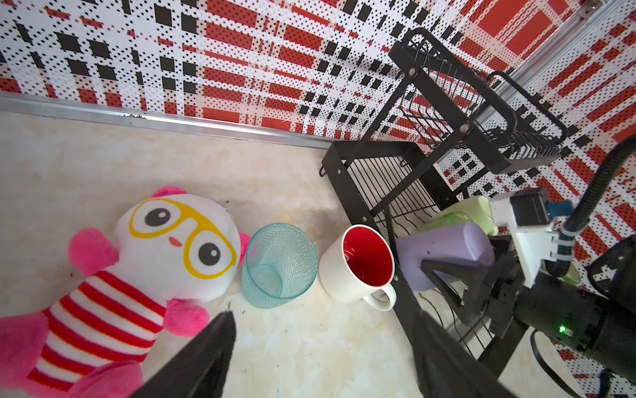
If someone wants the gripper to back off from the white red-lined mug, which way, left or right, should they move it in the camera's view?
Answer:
left
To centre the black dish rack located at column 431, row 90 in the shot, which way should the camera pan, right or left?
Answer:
right
